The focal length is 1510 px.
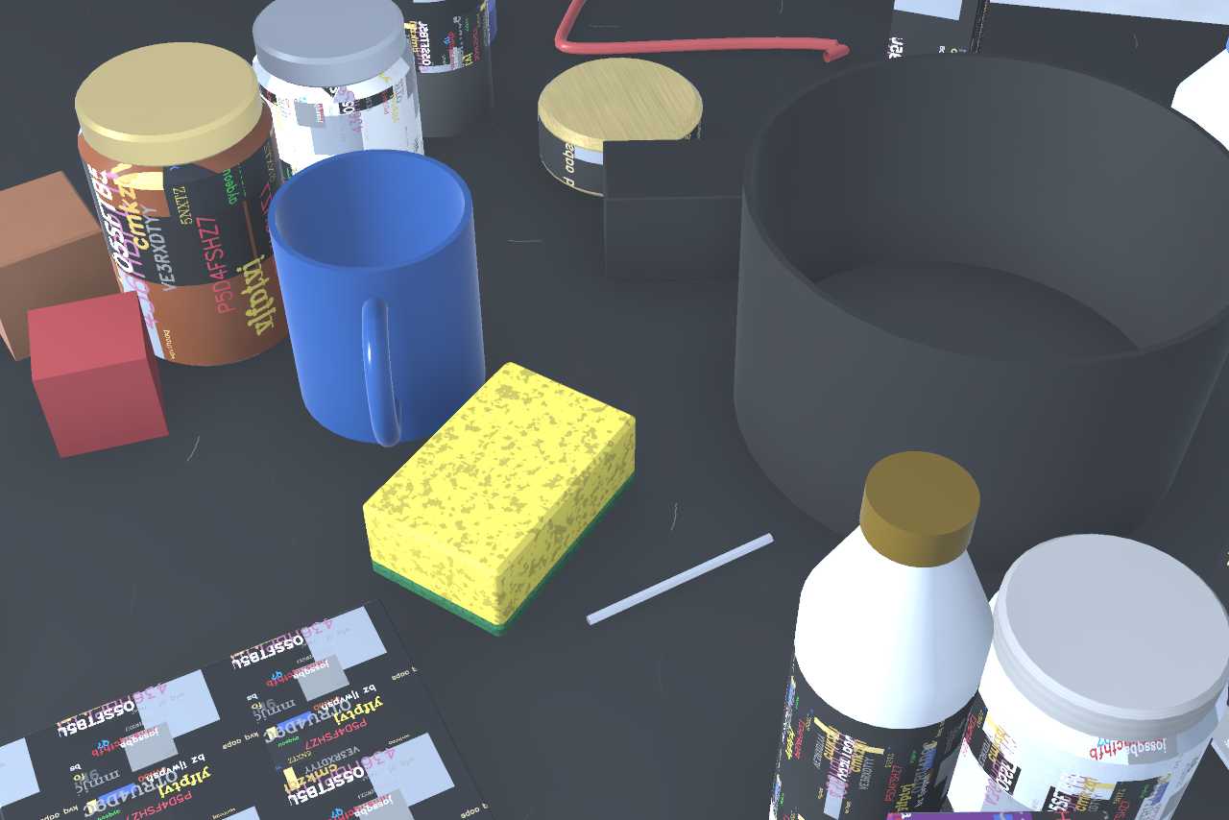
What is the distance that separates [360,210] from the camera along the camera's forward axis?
656 millimetres

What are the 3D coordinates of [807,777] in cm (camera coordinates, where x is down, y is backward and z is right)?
(11.3, -46.3, 5.9)

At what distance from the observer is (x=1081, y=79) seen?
647 millimetres

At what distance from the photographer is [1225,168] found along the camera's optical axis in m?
0.60

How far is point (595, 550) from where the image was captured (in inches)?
23.82

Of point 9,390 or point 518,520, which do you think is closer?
point 518,520

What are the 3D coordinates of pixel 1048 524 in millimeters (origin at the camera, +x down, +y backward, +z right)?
(44, -578, 166)

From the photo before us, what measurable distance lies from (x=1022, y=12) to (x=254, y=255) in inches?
19.88

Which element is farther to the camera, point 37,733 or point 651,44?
point 651,44

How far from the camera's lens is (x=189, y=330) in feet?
2.16

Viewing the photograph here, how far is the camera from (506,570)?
552 millimetres

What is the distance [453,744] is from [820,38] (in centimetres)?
51.5

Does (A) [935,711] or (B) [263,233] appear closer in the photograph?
(A) [935,711]

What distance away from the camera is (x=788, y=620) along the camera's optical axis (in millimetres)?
580

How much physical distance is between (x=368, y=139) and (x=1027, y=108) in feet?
0.97

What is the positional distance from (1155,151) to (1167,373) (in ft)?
0.48

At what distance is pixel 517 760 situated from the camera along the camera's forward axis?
0.54m
